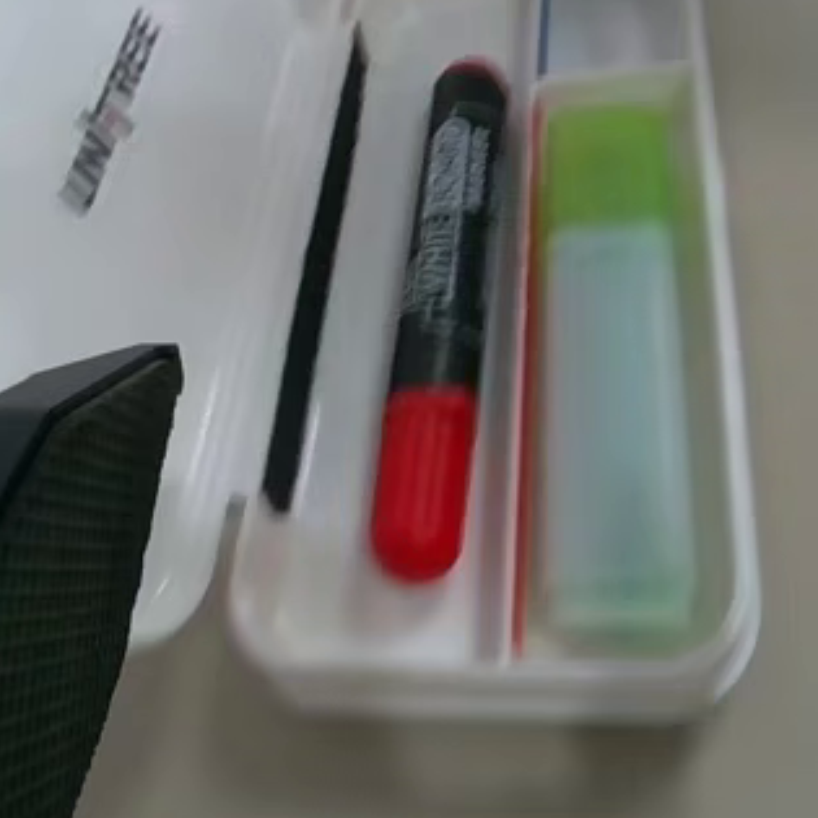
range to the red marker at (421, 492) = 7 inches.
